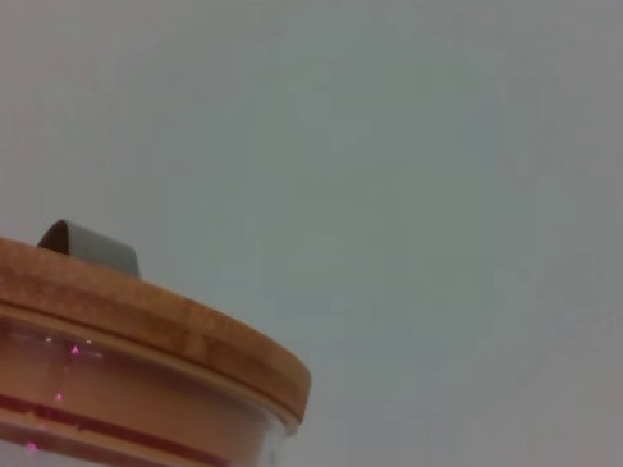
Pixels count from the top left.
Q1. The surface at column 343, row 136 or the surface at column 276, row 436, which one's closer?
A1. The surface at column 276, row 436

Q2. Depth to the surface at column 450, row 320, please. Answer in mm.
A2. 340 millimetres

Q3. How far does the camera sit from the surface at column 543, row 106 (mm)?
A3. 363 millimetres

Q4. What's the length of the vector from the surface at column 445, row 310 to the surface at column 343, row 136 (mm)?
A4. 98 millimetres

